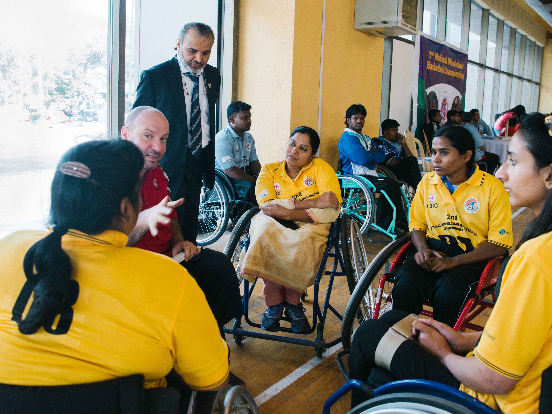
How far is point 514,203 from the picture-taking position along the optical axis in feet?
3.61

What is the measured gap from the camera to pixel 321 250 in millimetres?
2123

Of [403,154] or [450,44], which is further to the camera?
[450,44]

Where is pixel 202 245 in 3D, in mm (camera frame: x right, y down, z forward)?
(-644, 340, 4011)

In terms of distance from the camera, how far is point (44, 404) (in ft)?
2.50

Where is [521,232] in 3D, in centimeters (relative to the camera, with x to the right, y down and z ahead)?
(252, 26, 458)

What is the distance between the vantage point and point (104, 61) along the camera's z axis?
10.9ft

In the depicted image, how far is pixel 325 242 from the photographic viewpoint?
7.11 ft

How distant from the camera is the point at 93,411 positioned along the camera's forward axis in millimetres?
775

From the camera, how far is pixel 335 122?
491cm

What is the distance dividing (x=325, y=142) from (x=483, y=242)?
300 centimetres

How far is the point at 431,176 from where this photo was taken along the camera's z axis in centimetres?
213

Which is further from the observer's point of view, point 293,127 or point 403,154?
point 403,154

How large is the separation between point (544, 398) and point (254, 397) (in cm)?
117

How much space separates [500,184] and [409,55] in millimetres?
4942

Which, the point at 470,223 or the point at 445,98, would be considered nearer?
the point at 470,223

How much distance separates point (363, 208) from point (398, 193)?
0.36 metres

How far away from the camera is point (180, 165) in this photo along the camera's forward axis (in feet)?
7.78

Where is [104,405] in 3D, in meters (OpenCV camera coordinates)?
(-0.29, 0.34, 0.78)

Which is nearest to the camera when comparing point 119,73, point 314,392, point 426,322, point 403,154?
point 426,322

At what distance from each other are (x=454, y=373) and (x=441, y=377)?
9 cm

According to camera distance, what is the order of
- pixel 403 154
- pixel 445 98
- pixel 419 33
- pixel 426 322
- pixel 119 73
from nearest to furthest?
pixel 426 322 → pixel 119 73 → pixel 403 154 → pixel 419 33 → pixel 445 98

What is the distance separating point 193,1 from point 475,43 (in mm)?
7261
